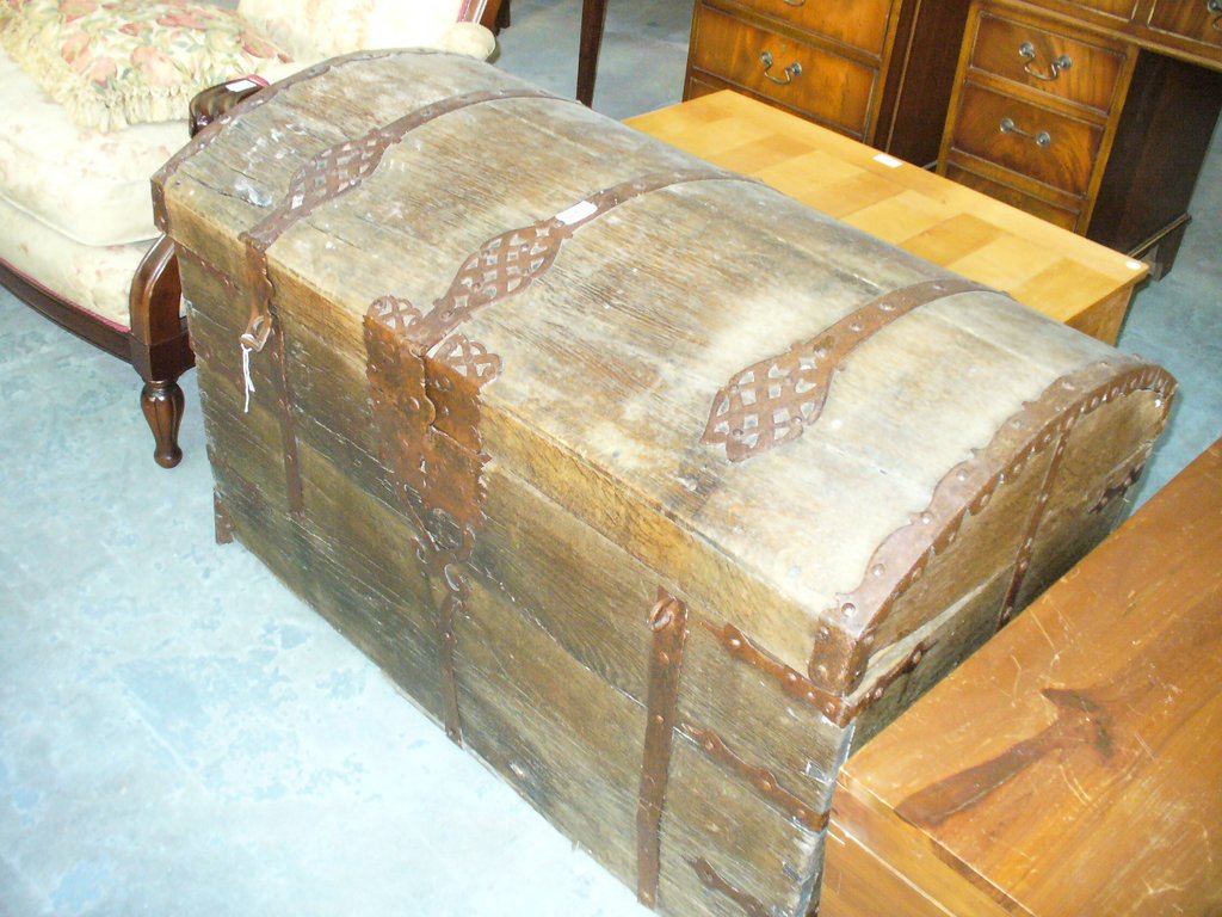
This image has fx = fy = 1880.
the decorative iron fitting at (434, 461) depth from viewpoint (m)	2.28
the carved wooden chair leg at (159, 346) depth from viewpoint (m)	2.82
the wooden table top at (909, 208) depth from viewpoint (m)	2.92
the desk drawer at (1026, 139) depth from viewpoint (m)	3.44
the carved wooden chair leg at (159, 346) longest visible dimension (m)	0.34
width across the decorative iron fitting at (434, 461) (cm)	12
